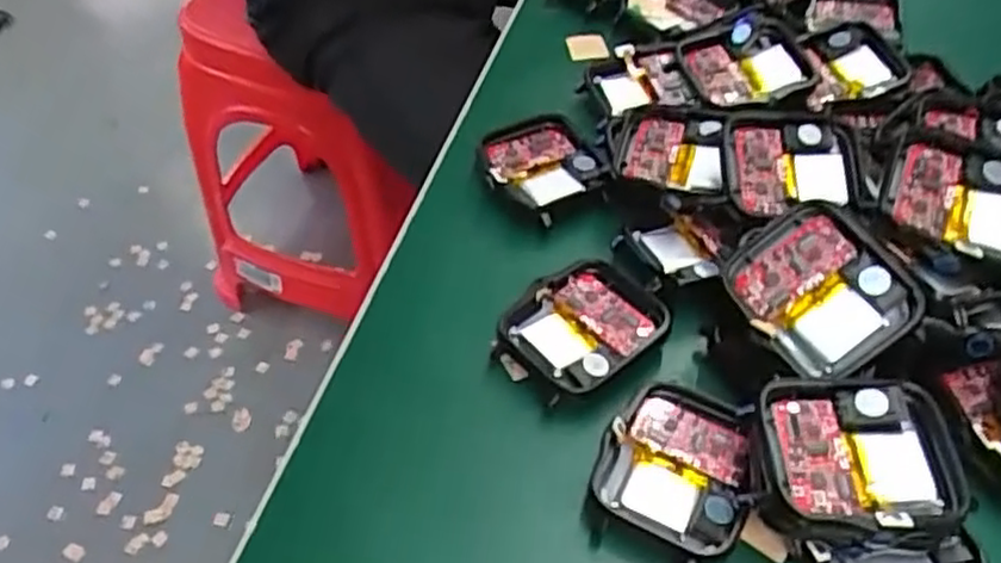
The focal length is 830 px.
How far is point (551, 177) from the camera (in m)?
0.280
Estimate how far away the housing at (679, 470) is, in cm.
21.0
